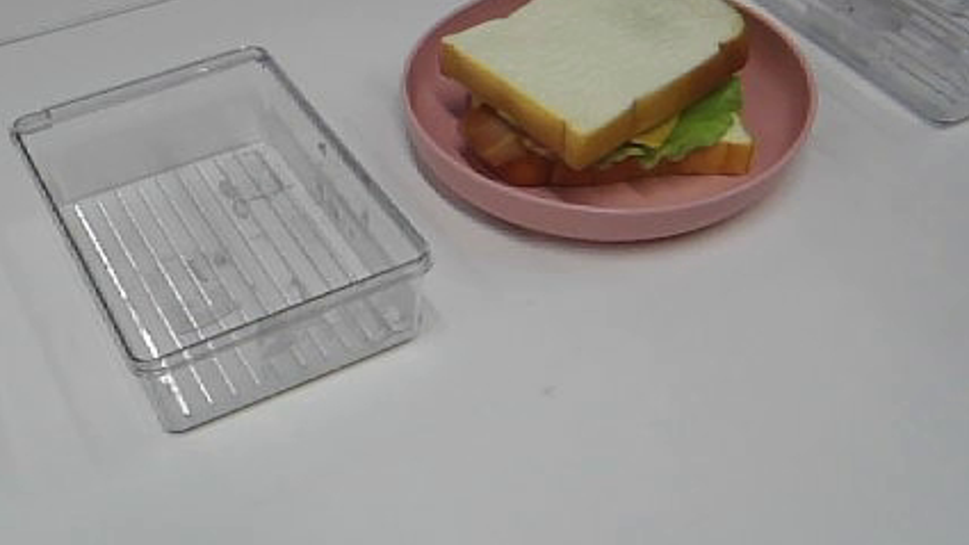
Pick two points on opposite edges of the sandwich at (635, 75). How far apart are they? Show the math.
True span ≈ 13.4 cm
Opposite edges: (467, 89), (742, 67)
Span in the image = √((742 - 467)² + (89 - 67)²) = 276 px
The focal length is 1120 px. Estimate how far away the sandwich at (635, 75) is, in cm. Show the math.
Depth = focal length · true span / span in the image = 1120 · 13.4 / 276 = 54.4 cm
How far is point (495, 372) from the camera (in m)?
0.487
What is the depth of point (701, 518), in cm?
43.1
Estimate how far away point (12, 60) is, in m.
0.668
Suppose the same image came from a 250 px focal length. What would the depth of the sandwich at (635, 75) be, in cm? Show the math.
Depth = focal length · true span / span in the image = 250 · 13.4 / 276 = 12.1 cm
